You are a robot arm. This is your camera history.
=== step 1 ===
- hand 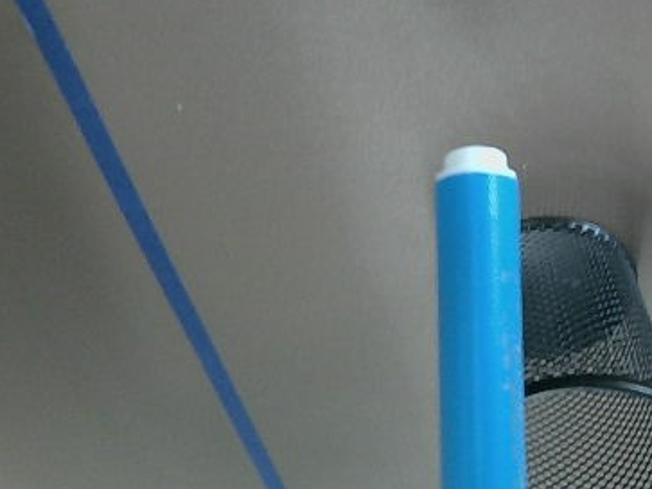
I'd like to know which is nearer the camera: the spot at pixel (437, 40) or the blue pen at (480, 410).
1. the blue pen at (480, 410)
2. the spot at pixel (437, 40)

1.

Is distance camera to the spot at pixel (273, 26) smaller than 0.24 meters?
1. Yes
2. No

2.

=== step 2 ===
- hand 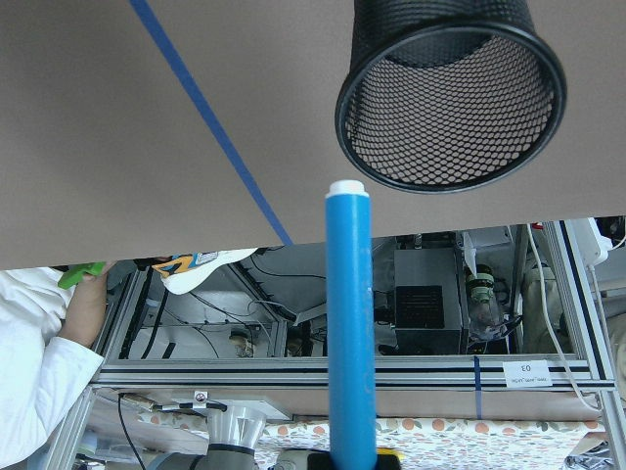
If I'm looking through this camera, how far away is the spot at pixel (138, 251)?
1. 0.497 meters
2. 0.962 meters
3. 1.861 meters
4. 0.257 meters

1.

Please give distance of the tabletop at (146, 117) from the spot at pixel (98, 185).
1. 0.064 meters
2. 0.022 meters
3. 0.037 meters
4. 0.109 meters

4.

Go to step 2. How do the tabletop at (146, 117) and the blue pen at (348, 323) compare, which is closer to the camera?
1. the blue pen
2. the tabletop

1.

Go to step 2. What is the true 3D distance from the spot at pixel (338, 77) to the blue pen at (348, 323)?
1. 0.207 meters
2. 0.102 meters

1.

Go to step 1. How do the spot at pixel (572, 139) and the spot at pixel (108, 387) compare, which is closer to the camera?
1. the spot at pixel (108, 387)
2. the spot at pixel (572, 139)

2.

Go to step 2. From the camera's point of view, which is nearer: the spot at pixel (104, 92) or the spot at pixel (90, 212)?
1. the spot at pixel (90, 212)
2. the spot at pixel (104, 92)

2.

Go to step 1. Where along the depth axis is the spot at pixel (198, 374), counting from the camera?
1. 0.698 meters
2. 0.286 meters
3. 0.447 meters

3.

